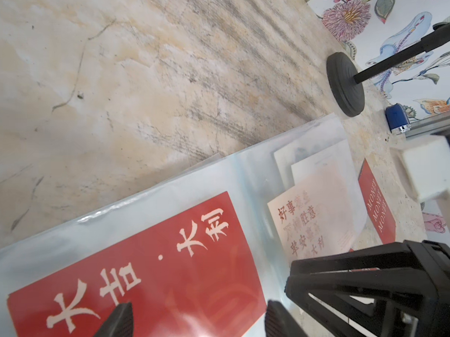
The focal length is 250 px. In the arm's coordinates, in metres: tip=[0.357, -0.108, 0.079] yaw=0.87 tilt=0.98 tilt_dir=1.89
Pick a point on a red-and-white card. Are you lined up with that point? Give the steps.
Red-and-white card: at (180, 269)
Spot straight below the gripper: (138, 301)
Error right in the picture ≈ 0.025 m
Error up in the picture ≈ 0.015 m
Picture right, in the arm's axes = (cos(yaw), sin(yaw)) = (cos(0.87), sin(0.87)) = (0.645, 0.764)
Picture up, in the arm's axes = (-sin(yaw), cos(yaw)) = (-0.764, 0.645)
Move = error right × picture right + error up × picture up = 0.025 × (0.645, 0.764) + 0.015 × (-0.764, 0.645) = (0.005, 0.029) m
Target = tip + move = (0.357, -0.108) + (0.005, 0.029) = (0.362, -0.079) m
Length of the move = √(0.005² + 0.029²) = 0.029 m
Lined up (within 0.02 m)? 0.029 ≥ 0.02, so no
